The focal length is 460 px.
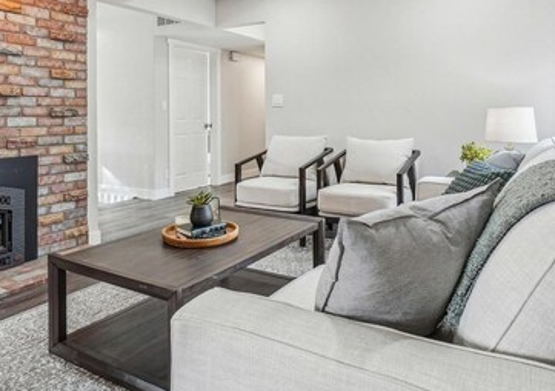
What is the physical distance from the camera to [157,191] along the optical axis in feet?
19.8

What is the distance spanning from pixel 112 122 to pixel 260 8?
2653 mm

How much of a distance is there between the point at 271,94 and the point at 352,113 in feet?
3.23

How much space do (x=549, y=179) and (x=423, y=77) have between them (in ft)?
11.4

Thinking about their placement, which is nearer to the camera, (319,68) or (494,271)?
(494,271)

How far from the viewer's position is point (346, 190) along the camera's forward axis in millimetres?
3678

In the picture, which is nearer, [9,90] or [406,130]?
[9,90]

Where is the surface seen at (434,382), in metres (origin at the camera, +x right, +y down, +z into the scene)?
(0.25, 0.30, 0.77)

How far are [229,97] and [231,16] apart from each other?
86.4 inches

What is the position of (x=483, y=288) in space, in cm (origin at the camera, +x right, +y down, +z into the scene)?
(41, 18, 93)

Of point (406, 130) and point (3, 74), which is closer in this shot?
point (3, 74)

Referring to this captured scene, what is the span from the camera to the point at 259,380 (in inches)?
35.9

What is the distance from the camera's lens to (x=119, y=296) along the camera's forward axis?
108 inches

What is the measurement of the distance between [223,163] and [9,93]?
426 cm

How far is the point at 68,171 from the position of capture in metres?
3.71

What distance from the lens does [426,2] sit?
163 inches

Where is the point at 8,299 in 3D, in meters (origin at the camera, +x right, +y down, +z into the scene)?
(-1.58, 0.60, 2.80)

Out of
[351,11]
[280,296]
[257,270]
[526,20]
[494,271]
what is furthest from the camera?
[351,11]

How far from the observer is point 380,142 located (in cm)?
408

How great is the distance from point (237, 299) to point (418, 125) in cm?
367

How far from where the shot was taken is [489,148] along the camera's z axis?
3.97m

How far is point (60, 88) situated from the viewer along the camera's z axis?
3572 millimetres

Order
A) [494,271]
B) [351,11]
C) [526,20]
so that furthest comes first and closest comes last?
[351,11], [526,20], [494,271]
